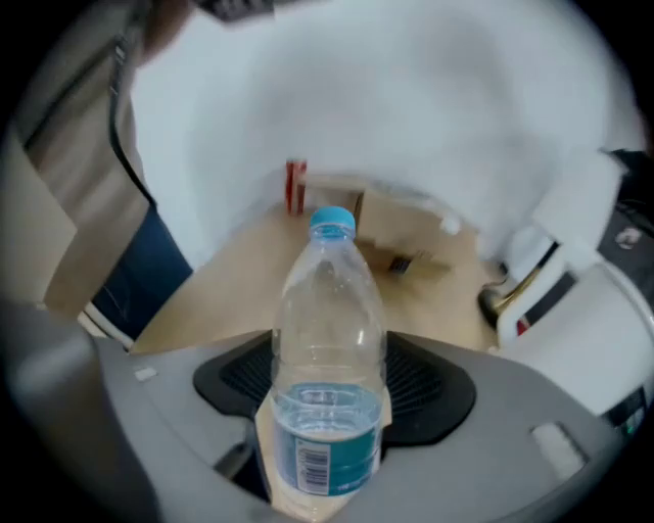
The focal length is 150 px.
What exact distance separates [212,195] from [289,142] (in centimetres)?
39.4

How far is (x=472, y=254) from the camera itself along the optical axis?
1.221ft

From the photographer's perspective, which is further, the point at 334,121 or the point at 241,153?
the point at 241,153

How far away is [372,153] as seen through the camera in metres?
0.387

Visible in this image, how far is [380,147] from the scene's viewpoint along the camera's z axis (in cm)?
37.2

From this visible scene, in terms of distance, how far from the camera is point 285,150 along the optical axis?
16.10 inches

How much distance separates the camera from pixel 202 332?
204 mm

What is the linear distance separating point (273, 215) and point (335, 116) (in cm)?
34.9

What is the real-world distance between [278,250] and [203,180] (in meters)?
0.498

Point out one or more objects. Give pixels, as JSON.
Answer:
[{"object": "bottle", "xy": [328, 305]}]

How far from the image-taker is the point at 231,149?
0.409 metres

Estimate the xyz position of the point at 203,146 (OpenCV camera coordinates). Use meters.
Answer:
(-0.458, -0.415, 0.396)

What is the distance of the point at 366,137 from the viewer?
1.185 feet

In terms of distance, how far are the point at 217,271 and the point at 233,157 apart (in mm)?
407

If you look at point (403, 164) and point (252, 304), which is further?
point (403, 164)

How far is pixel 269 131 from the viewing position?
1.225 feet

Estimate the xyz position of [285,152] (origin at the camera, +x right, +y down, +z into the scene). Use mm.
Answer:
(-133, -330, 412)

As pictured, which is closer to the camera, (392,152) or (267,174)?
(392,152)
